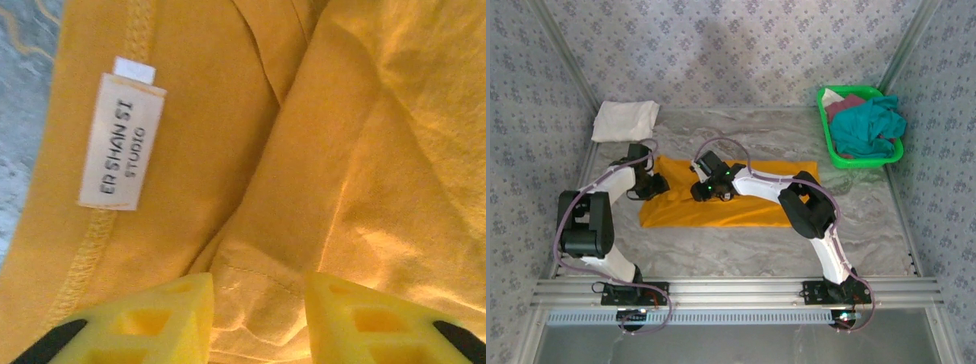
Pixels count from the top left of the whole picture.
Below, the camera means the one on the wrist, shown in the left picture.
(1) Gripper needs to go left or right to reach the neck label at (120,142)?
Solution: left
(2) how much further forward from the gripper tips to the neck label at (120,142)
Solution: 1.6 centimeters
